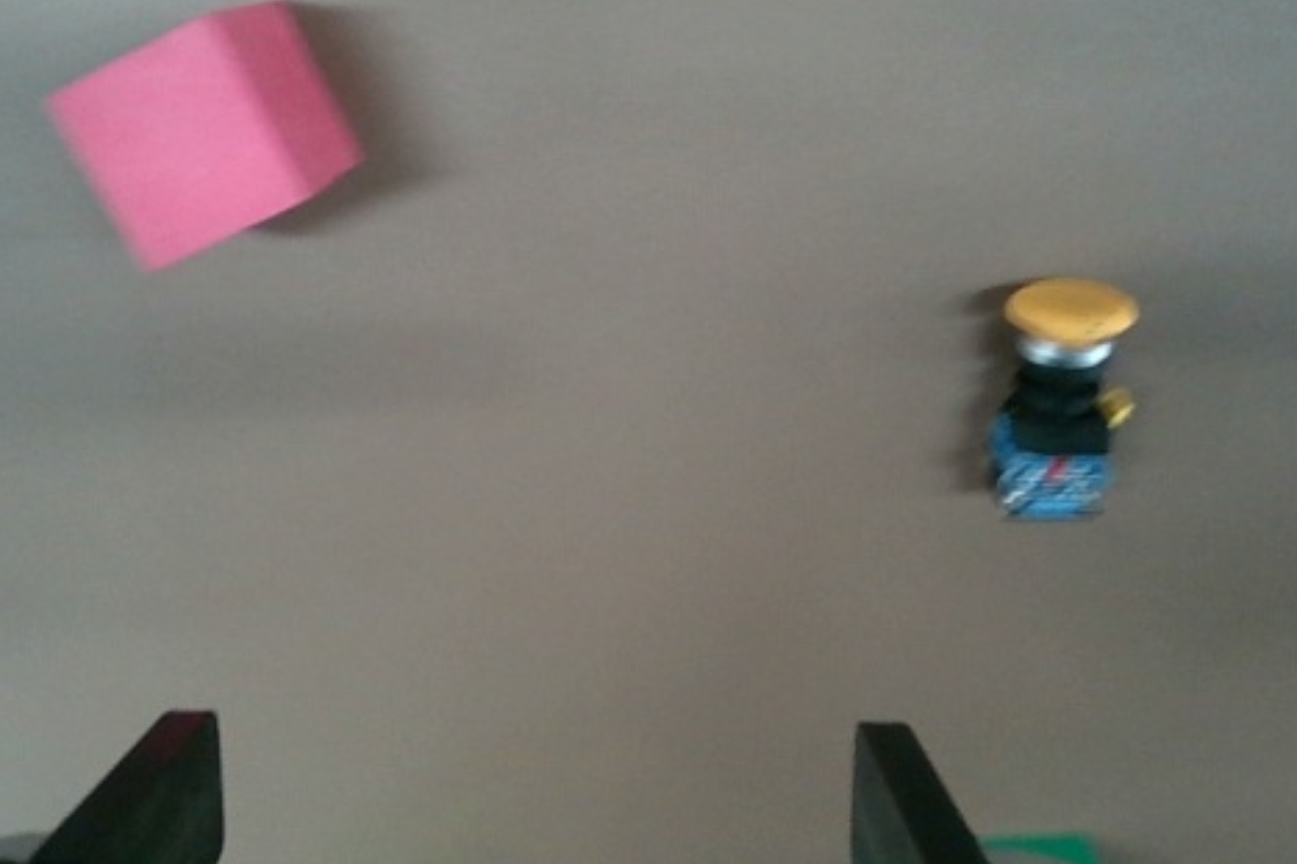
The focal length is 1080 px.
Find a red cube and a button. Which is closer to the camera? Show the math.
Red cube: at (206, 134), depth ~ 31.6 cm
Button: at (1059, 401), depth ~ 35.9 cm
Comparison: 31.6 < 35.9
Closer to the camera: red cube
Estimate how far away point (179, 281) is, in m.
0.40
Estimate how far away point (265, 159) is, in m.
0.32
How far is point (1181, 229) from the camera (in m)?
0.36
